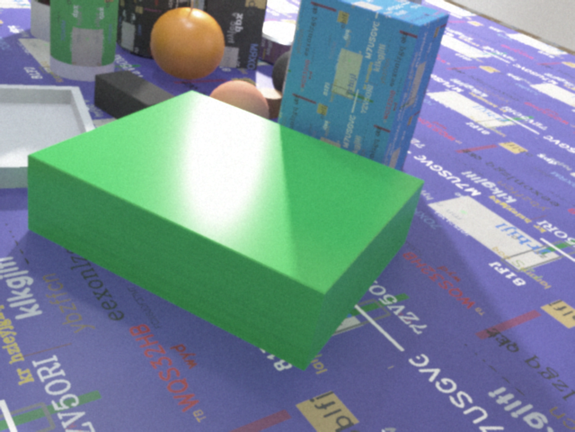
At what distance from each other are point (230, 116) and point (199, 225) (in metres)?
0.165

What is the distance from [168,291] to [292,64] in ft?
0.688

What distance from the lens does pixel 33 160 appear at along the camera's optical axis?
412 mm

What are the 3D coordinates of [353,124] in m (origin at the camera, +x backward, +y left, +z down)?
(-0.506, -0.050, -0.069)

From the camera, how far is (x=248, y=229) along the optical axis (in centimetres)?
38.6

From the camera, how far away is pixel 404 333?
1.380 feet

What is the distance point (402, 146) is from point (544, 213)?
16.6 cm

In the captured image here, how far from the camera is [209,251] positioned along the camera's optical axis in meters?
0.373

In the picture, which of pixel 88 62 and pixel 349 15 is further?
pixel 88 62

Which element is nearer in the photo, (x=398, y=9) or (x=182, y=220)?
(x=182, y=220)

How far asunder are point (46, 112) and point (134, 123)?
0.502 ft

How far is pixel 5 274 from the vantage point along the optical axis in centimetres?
39.7

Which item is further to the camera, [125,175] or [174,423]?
[125,175]

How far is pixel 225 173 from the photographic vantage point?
1.442 ft

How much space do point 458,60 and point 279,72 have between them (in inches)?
16.55

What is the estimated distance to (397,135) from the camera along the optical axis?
1.687ft

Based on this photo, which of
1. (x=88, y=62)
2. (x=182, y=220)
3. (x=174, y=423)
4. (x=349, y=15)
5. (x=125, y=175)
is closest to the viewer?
(x=174, y=423)

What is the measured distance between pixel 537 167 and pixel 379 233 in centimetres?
35.8

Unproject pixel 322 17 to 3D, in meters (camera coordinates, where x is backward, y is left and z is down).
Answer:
(-0.487, -0.026, -0.143)

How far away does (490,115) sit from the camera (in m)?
0.818

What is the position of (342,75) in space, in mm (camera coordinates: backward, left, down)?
(-495, -41, -104)

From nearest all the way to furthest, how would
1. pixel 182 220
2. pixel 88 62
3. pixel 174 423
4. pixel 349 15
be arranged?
1. pixel 174 423
2. pixel 182 220
3. pixel 349 15
4. pixel 88 62

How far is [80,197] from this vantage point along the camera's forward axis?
1.328 ft
